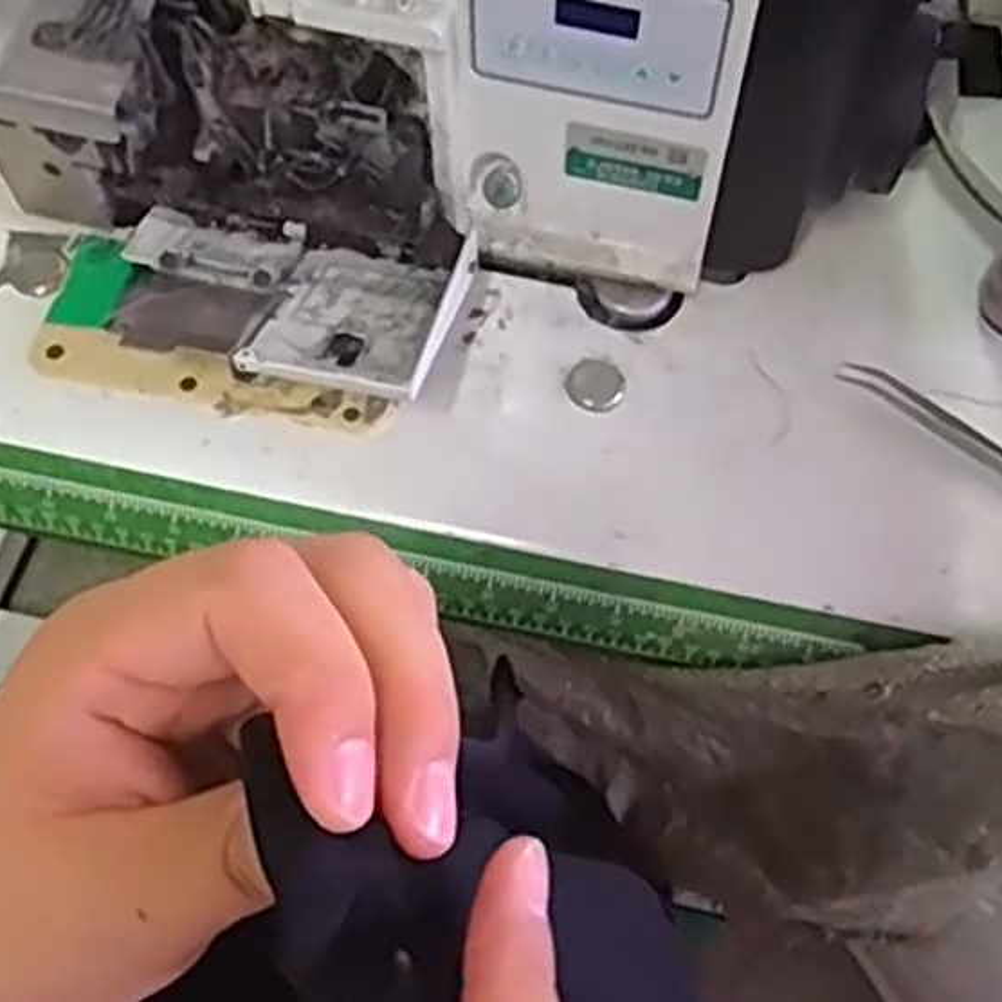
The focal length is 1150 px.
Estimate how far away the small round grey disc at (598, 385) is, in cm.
48.2
